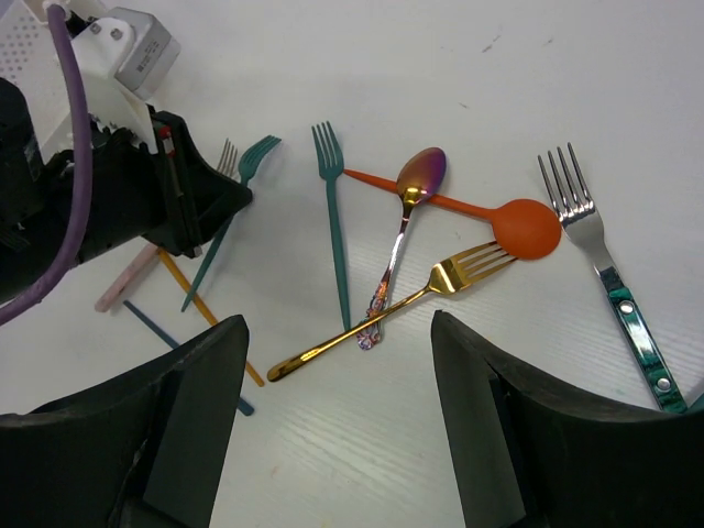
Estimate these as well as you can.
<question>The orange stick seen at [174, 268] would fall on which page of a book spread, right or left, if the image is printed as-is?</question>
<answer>Left.</answer>
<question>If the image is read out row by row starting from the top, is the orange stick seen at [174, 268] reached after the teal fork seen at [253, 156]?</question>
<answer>Yes.</answer>
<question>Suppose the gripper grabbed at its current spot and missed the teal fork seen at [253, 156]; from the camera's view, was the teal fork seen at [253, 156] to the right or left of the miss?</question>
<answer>Left.</answer>
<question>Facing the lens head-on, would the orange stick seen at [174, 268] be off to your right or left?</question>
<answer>Right.</answer>
